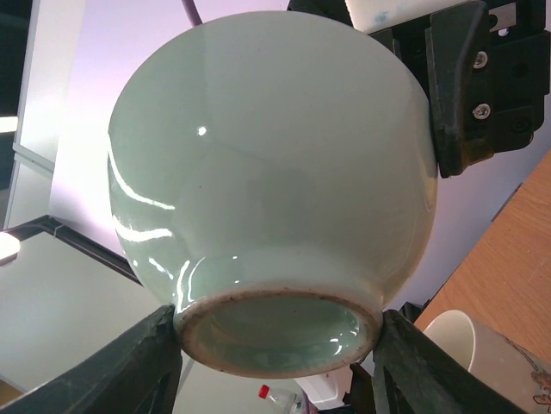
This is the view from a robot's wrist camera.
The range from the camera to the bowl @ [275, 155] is 0.075 metres.
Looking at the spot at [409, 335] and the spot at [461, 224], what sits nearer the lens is the spot at [409, 335].
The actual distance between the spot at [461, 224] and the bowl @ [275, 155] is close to 0.707 metres.
